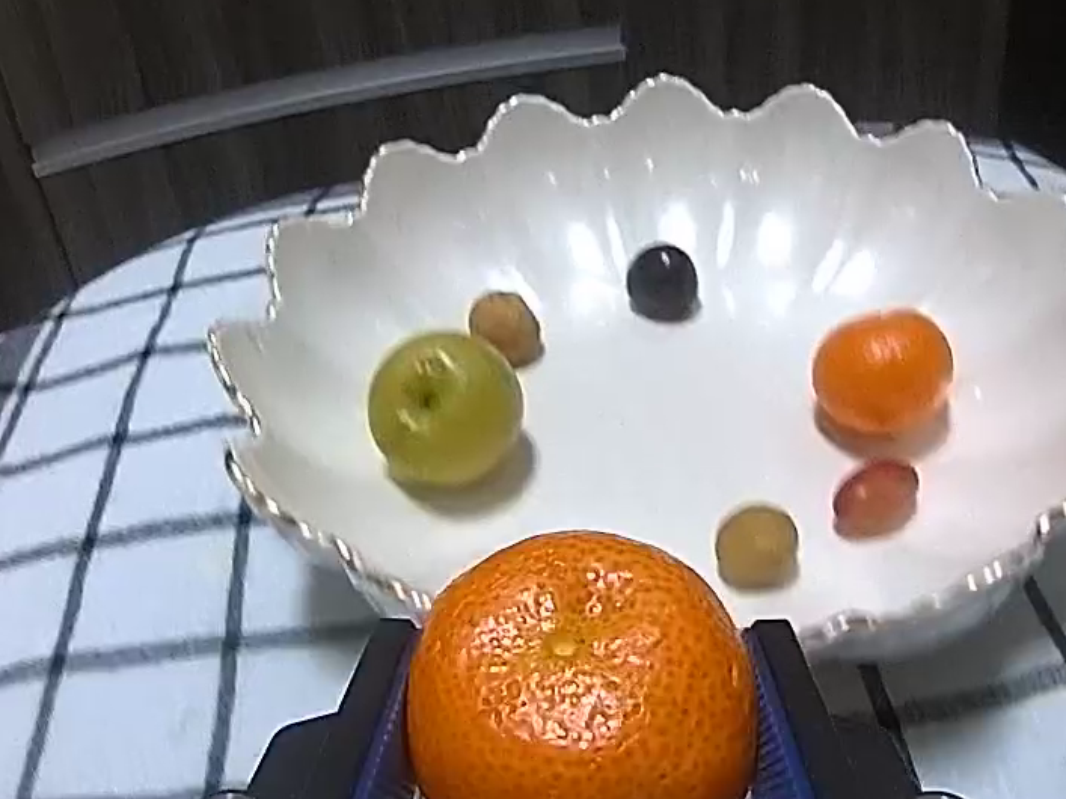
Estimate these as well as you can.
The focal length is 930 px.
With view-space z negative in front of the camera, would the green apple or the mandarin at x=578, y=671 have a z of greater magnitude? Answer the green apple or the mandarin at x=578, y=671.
The green apple.

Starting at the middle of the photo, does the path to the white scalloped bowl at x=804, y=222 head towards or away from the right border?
Towards.

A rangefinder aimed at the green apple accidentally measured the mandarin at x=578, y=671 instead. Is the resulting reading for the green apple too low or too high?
Too low.

